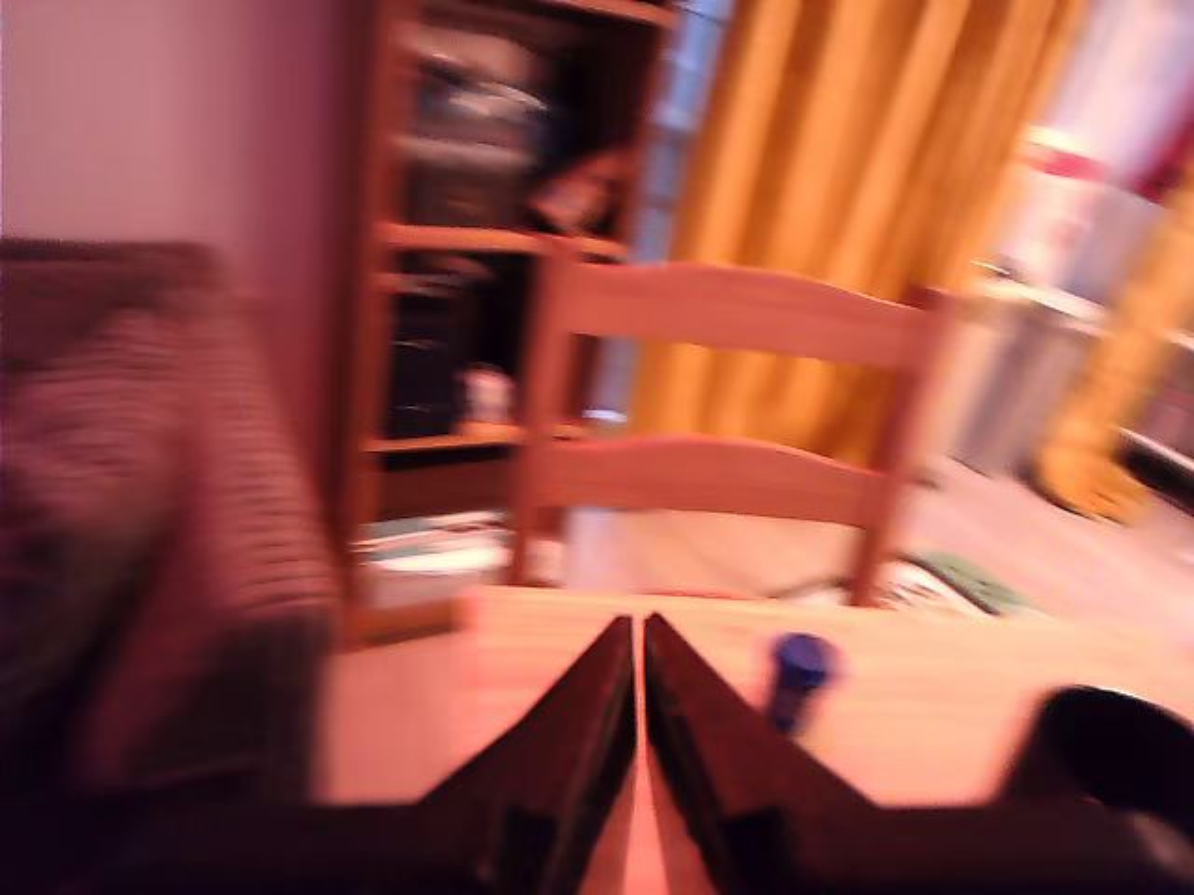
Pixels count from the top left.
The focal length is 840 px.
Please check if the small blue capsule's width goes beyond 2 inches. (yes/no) no
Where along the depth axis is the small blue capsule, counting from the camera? 15.4 inches
